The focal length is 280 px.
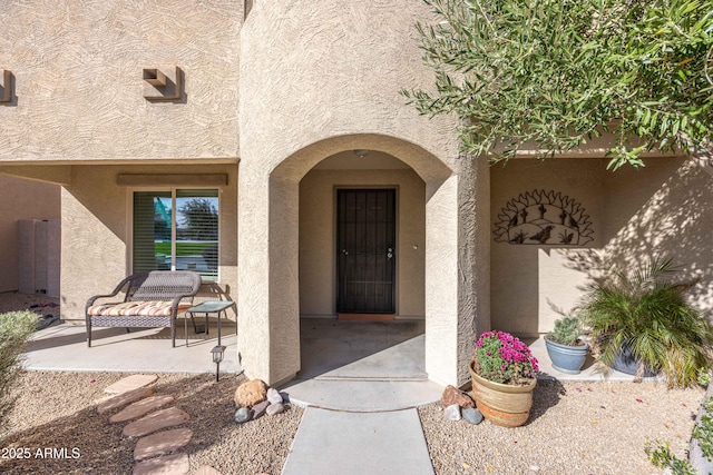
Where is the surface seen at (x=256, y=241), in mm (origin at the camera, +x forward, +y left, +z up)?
(3711, 1300, -58)

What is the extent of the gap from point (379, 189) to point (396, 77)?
3.15 meters

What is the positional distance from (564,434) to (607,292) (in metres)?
2.59

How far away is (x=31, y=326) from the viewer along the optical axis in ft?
9.32

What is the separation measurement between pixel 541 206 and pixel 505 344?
3208mm

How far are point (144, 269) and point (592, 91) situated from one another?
7620 mm

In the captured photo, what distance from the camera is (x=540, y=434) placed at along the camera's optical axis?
305cm

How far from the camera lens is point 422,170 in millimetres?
3889

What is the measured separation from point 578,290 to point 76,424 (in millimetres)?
7598

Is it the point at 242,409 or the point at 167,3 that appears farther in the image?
the point at 167,3

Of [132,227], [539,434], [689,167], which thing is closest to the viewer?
[539,434]

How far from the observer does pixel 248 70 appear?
3.87 metres

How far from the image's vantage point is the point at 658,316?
12.9 feet

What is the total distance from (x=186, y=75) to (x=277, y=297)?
11.8ft

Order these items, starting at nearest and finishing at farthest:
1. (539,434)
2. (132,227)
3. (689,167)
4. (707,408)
1. (707,408)
2. (539,434)
3. (689,167)
4. (132,227)

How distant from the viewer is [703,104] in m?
2.10

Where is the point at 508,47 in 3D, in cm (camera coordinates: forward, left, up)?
(244, -131, 164)

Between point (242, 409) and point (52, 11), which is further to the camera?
point (52, 11)

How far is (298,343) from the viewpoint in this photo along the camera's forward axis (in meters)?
3.97

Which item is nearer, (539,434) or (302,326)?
(539,434)

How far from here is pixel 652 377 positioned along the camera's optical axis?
3.96m

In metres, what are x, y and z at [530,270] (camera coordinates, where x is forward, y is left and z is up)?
(5.38, -3.30, -0.63)

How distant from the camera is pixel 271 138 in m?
3.62
